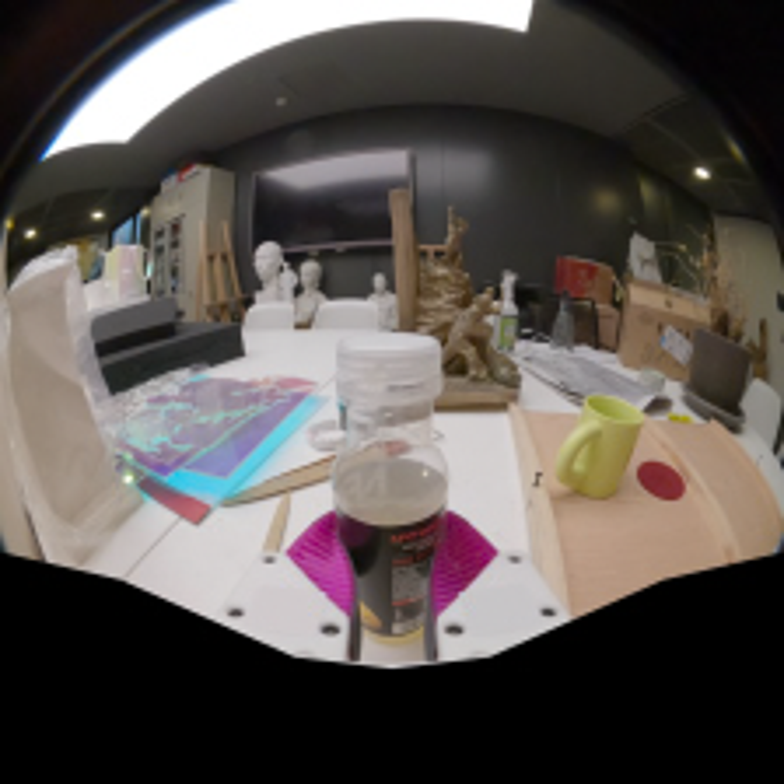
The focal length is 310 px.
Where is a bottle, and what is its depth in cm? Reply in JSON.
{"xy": [386, 474], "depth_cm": 9.3}
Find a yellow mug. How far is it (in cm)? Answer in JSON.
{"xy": [596, 453], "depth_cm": 25.9}
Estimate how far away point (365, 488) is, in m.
0.094
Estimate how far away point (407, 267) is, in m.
0.546
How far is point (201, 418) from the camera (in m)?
0.366
